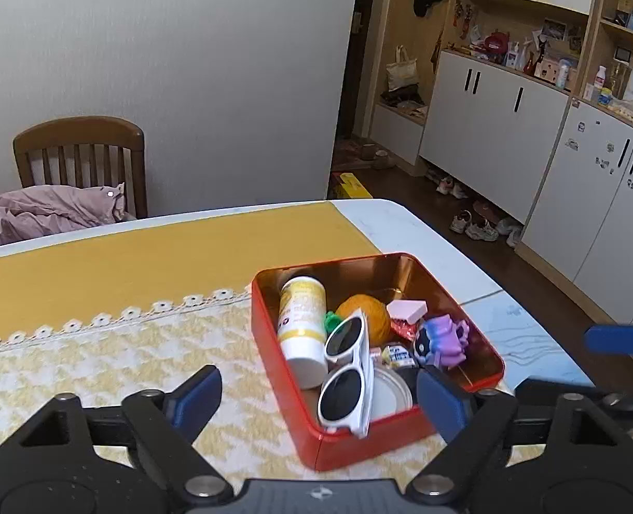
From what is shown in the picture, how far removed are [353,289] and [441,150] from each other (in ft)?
7.646

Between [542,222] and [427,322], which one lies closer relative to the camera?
[427,322]

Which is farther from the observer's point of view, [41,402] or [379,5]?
[379,5]

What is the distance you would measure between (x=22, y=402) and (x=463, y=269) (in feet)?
1.862

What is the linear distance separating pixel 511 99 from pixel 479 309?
1.929 metres

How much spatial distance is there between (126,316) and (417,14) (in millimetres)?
3176

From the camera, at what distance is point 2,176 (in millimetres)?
878

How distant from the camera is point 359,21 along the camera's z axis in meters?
2.681

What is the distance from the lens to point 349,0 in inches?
43.05

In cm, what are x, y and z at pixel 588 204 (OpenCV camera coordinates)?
(136.1, -28.6, 159.4)

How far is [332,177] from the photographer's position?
1898mm

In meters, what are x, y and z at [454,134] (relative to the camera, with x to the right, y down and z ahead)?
(0.894, -0.806, 2.332)

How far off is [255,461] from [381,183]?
2.479m

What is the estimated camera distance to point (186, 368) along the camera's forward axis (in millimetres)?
339

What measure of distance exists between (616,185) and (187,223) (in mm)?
1871

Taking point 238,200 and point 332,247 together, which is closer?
point 332,247

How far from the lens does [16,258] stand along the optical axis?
0.426 metres

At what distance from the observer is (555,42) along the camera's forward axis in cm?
176.9

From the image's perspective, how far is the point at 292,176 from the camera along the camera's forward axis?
1.405 m

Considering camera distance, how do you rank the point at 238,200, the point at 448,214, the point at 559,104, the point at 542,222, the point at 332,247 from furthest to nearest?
the point at 448,214 → the point at 542,222 → the point at 559,104 → the point at 238,200 → the point at 332,247

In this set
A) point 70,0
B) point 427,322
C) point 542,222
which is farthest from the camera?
point 542,222

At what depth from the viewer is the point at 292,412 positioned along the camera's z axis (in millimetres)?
276

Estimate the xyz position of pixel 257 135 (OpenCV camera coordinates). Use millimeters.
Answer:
(-198, -409, 1247)
